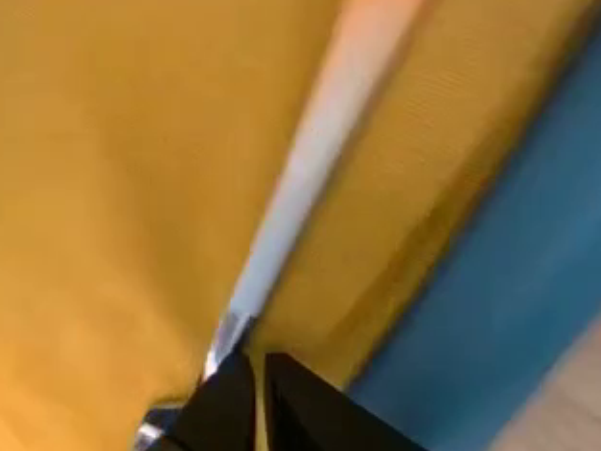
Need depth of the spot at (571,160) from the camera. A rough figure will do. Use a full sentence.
The range from the camera to the spot at (571,160) is 0.08 m.
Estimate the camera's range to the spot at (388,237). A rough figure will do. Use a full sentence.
From the lens, the spot at (388,237) is about 0.10 m away.
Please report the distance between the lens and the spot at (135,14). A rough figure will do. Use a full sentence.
In camera coordinates, the spot at (135,14) has a depth of 0.10 m.
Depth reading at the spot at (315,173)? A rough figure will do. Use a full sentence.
The spot at (315,173) lies at roughly 0.10 m from the camera.
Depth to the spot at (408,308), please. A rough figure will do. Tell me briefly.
The scene depth at the spot at (408,308) is 0.10 m.
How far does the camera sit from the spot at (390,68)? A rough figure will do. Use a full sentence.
As far as I can tell, the spot at (390,68) is 0.09 m from the camera.
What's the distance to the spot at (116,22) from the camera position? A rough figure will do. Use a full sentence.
The camera is separated from the spot at (116,22) by 0.10 m.
